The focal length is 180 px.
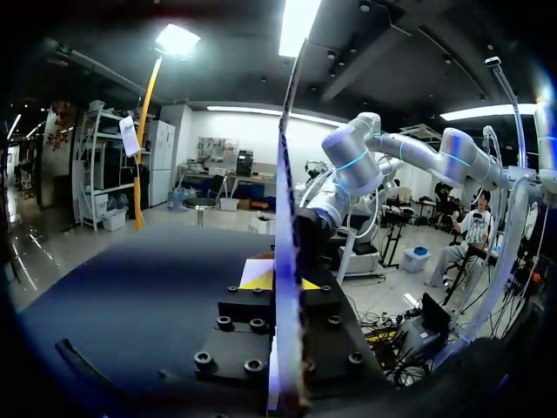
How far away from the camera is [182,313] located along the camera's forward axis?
0.252m

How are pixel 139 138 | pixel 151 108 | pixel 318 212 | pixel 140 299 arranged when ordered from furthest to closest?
pixel 151 108 → pixel 139 138 → pixel 318 212 → pixel 140 299

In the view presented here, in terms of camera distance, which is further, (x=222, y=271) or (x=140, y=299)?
(x=222, y=271)

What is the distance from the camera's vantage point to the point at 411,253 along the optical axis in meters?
1.906

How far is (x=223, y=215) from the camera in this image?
3.536m

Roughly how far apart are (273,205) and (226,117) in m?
2.735

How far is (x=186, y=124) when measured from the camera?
4.217m

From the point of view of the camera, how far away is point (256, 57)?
2744 mm

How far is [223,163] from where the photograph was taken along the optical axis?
4643 mm

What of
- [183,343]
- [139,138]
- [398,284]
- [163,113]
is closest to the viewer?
[183,343]

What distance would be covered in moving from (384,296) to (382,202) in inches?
37.68

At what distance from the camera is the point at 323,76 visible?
333.0 centimetres

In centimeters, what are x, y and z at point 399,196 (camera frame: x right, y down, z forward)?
(306.7, -20.7, 398.7)

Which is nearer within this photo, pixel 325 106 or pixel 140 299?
pixel 140 299

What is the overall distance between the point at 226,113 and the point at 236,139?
855 mm

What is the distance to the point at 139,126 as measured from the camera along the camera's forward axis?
0.763 metres

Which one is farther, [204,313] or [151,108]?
[151,108]

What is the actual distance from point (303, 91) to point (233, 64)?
6.599ft

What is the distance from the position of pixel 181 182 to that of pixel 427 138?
696.0cm

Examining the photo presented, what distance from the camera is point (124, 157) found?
248.7 cm

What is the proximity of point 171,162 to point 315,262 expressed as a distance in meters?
4.700

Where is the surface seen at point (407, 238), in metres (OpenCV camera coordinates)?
(2.841, 0.750, 3.328)

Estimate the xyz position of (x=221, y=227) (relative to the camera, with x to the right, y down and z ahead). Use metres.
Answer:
(-0.948, 0.377, 2.869)
